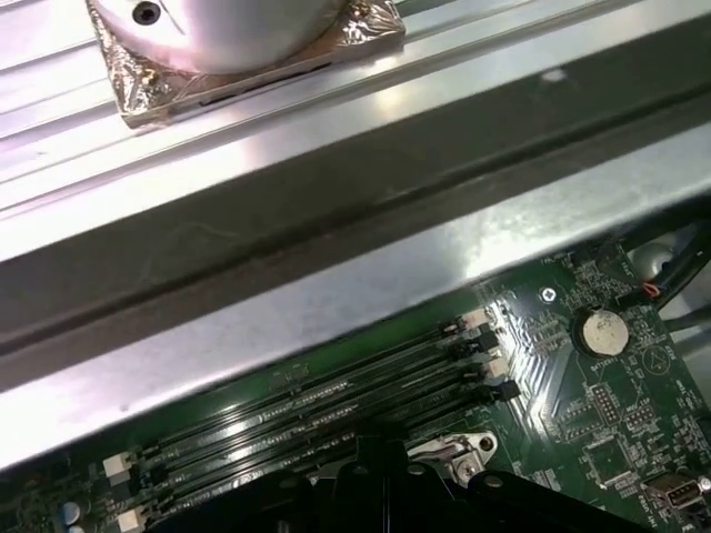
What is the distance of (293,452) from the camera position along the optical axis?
0.595 feet

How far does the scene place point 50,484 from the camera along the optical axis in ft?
0.584

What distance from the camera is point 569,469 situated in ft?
0.600

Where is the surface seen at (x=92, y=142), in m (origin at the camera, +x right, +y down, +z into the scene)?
(-0.140, -0.069, 0.232)

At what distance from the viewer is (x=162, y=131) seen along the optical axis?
0.235 meters

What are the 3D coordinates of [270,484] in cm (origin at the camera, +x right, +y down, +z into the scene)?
(-2.1, 5.3, 10.8)

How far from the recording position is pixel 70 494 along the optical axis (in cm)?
17.7

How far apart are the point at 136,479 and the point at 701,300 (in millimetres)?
269

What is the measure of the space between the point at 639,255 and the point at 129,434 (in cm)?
25.1

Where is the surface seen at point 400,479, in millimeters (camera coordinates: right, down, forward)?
(12, 54, 113)

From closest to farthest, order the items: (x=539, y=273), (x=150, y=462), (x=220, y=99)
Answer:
(x=150, y=462) < (x=539, y=273) < (x=220, y=99)

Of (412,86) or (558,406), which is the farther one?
(412,86)

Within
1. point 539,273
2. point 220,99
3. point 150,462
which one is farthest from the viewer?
point 220,99

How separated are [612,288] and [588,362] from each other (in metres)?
0.037

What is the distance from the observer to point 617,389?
0.190 m

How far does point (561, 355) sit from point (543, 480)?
0.173 feet

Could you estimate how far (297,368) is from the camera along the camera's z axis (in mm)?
188

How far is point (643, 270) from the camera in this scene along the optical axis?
0.216 meters

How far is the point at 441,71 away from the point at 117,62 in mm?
177

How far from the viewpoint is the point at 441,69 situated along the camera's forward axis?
9.63 inches

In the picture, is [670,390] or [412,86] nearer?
[670,390]

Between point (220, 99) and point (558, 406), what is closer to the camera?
point (558, 406)

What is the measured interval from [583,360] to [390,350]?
8.6 cm
